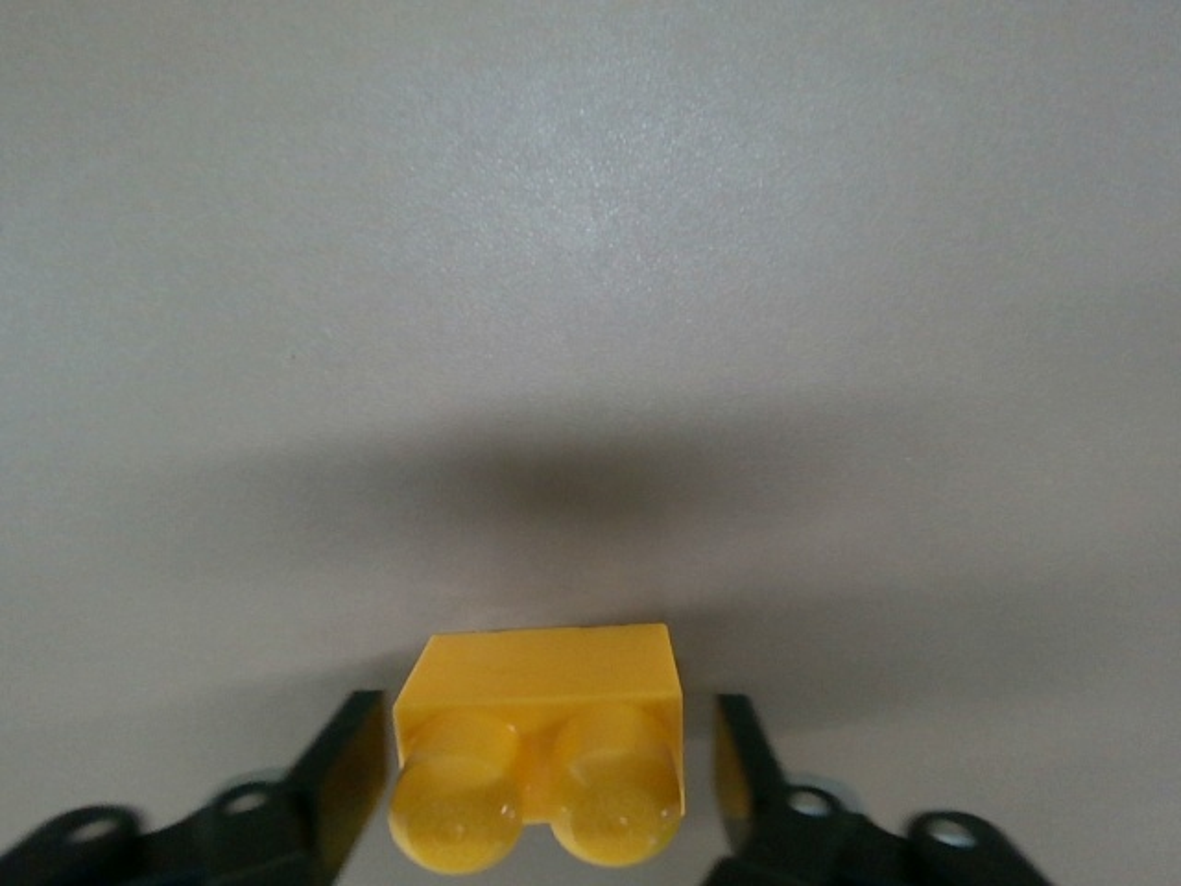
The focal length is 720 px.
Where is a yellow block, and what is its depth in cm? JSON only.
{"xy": [550, 724], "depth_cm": 15.0}
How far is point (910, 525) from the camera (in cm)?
18.2
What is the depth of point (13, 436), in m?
0.176
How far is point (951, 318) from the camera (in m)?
0.174
